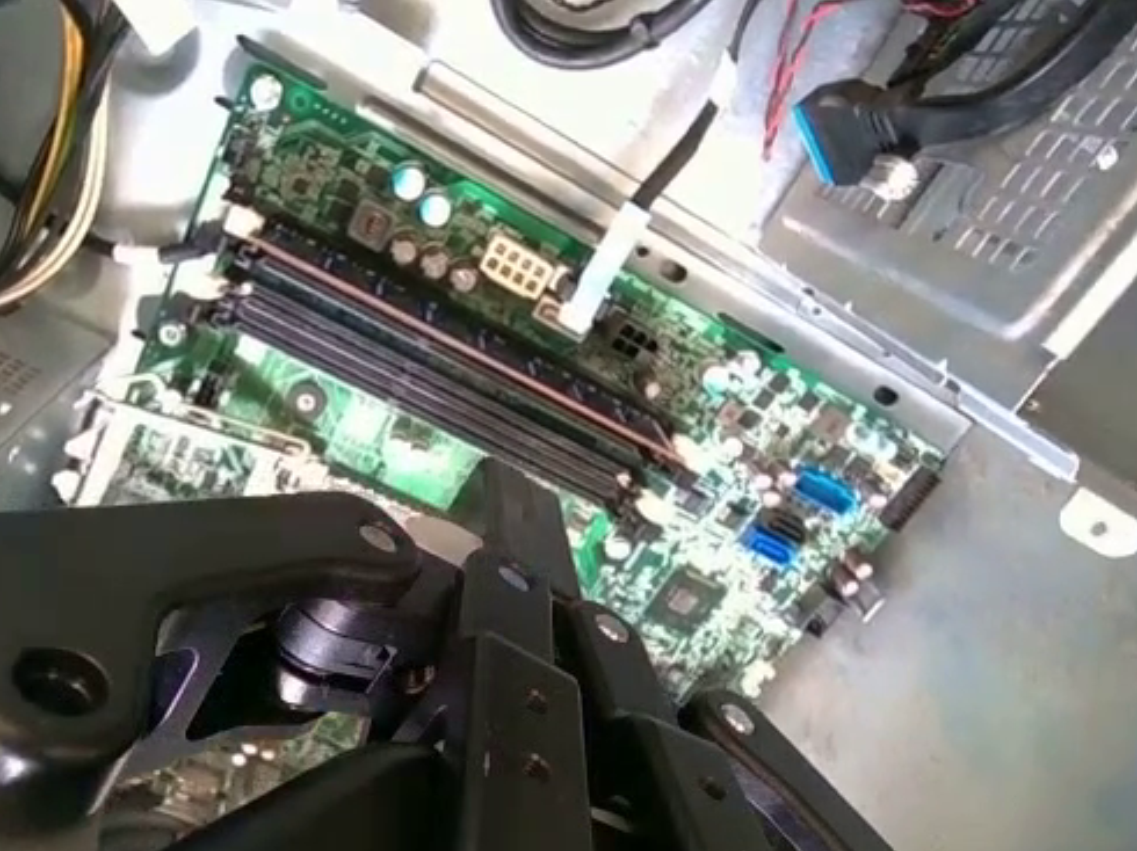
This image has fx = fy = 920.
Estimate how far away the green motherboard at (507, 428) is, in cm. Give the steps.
Actual span ≈ 24.3 cm
Edge pixels: (177, 281), (878, 595)
Span in pixels = √((878 - 177)² + (595 - 281)²) = 768 px
Depth = focal length · actual span / span in pixels = 920 · 24.3 / 768 = 29.1 cm
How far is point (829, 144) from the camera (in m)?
0.215
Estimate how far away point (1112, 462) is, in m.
0.148
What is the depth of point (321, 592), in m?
0.106
